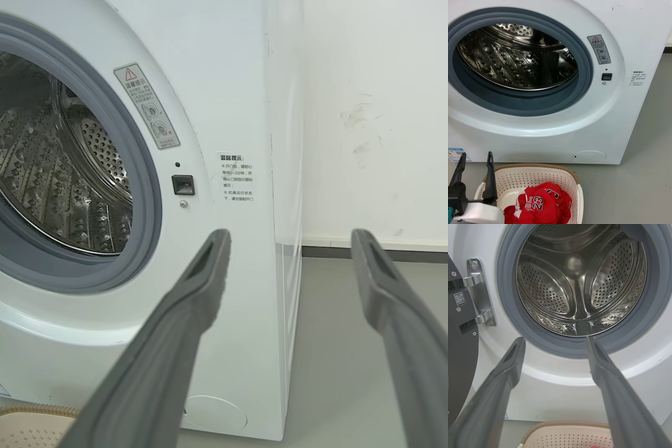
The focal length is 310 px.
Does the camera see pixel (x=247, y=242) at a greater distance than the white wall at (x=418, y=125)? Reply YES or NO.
NO

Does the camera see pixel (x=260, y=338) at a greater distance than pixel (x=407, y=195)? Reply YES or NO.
NO

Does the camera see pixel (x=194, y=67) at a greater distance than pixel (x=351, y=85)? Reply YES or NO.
NO

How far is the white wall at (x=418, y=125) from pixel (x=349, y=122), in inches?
7.2

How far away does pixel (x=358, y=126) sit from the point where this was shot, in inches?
31.1

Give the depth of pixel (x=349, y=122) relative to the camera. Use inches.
31.3

